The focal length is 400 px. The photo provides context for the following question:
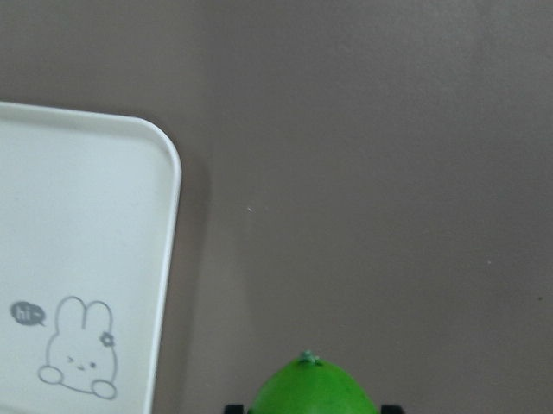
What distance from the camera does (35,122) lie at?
277 millimetres

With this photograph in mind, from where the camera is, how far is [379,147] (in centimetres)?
23.7

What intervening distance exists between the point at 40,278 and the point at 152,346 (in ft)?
0.310

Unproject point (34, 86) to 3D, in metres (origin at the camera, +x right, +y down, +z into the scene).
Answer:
(-0.172, -0.084, 0.282)

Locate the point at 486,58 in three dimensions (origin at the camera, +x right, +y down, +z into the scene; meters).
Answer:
(0.118, -0.084, 0.226)

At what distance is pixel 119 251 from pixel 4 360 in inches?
4.74

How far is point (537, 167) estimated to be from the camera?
0.221 metres

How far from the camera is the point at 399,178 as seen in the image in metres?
0.235

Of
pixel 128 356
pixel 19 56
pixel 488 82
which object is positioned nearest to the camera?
pixel 488 82

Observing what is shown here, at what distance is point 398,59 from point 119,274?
222mm

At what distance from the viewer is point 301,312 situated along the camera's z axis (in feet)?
0.802

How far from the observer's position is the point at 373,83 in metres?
0.238

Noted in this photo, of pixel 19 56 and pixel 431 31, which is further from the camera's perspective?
pixel 19 56

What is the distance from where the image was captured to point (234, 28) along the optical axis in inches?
10.00

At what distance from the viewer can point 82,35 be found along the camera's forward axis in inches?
10.82

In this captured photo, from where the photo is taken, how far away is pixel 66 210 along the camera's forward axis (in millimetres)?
273

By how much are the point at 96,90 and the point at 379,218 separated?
0.206 metres

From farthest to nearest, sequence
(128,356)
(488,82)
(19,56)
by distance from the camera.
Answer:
(19,56)
(128,356)
(488,82)

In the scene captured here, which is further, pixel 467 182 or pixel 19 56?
pixel 19 56

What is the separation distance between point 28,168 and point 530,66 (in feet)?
1.067

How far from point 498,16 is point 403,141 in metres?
0.087

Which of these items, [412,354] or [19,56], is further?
[19,56]

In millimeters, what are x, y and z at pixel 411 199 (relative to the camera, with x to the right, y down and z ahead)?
(78, -4, 233)
